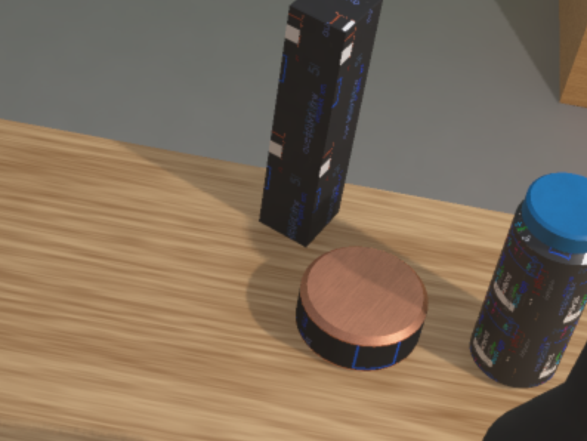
The segment joining the box at (x=318, y=105) and the jar at (x=543, y=278) has a length of 17.9 centimetres.
The can at (x=361, y=308) is at a depth of 81.2 centimetres.
Of the box at (x=318, y=105) and the spot at pixel (x=528, y=15), the more remote from the camera is the spot at pixel (x=528, y=15).
The estimated depth of the jar at (x=543, y=278) from the camera is 74.5 centimetres.
From the viewpoint of this photo, the spot at pixel (x=556, y=185) is 74.7 centimetres away.
The spot at pixel (x=290, y=105) is at a depth of 81.6 centimetres.
